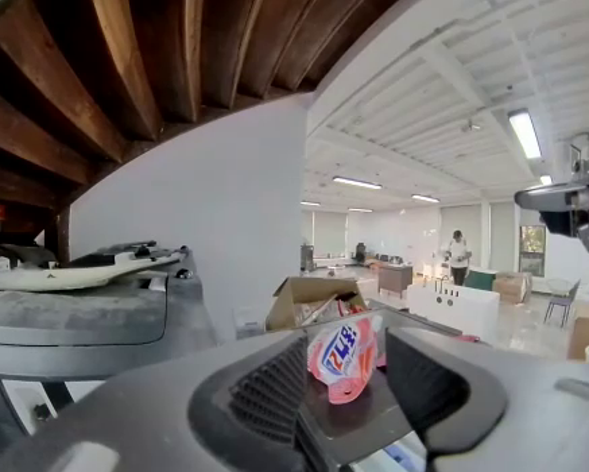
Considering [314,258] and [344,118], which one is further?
[314,258]

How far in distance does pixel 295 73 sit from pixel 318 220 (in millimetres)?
4169

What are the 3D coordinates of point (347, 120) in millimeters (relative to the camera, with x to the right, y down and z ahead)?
(586, -1428, 2217)

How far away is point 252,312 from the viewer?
1298mm

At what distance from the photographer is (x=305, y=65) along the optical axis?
120.2 centimetres

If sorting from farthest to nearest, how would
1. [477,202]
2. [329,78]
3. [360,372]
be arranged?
1. [477,202]
2. [329,78]
3. [360,372]

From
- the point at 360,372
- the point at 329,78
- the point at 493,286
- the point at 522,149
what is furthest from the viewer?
the point at 493,286

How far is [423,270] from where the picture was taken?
4.33 m

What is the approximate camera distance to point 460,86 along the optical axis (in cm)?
97.5

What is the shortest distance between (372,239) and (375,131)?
3388mm

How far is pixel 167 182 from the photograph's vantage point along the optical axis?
1.31m

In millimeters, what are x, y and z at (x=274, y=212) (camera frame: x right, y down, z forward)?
(-165, -189, 1659)

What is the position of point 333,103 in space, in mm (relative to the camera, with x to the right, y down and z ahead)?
(293, -1183, 1579)

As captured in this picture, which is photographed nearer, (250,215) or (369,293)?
(250,215)

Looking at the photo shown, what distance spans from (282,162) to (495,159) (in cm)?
345.3

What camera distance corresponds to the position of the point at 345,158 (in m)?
3.37

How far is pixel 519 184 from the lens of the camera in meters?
2.63

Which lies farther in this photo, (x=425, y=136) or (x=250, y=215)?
(x=425, y=136)

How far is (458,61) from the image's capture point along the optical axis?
908mm

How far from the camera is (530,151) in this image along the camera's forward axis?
1195mm

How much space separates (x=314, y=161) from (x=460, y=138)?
8.207 ft

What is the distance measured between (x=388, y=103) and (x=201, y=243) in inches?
85.63

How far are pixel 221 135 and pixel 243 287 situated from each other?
1141 millimetres
